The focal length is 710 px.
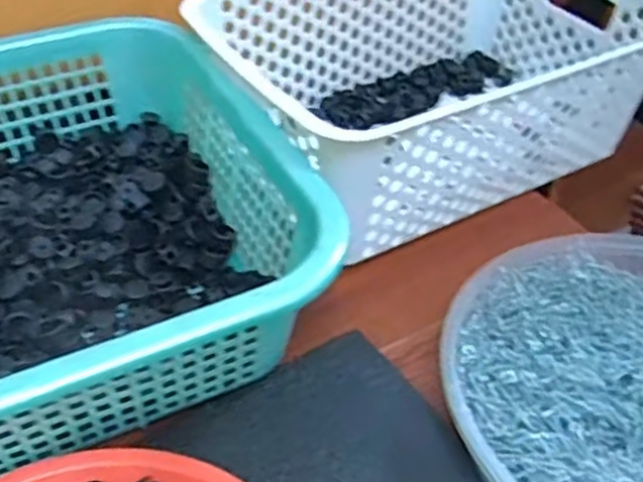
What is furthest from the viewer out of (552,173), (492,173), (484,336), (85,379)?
(552,173)

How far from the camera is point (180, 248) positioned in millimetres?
440

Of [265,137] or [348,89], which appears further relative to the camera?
[348,89]

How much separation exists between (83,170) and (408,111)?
257 mm

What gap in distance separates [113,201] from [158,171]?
35 millimetres

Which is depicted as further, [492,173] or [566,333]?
[492,173]

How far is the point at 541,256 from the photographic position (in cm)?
43.4

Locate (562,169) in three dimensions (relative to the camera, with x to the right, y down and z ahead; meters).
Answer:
(0.181, -0.052, 0.534)

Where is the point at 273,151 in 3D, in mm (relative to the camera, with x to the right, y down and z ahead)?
(-27, -48, 396)

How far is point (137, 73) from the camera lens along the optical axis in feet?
1.68

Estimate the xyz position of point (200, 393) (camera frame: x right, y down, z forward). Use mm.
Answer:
(-64, 82, 370)

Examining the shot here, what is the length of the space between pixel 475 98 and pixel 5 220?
15.72 inches

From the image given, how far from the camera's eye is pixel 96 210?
45.9 cm

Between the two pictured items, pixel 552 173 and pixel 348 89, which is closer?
pixel 552 173

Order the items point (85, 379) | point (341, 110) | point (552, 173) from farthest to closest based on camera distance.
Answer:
point (341, 110) > point (552, 173) > point (85, 379)

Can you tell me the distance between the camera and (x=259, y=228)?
424 millimetres

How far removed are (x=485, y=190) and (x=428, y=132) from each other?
0.290 ft

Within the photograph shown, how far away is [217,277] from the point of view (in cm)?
43.8

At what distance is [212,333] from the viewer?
33.2 centimetres

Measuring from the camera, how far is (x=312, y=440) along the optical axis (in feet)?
1.19

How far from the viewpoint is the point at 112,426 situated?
350 mm

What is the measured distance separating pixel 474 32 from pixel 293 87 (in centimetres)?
18.3

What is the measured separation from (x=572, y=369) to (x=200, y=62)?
0.965 ft
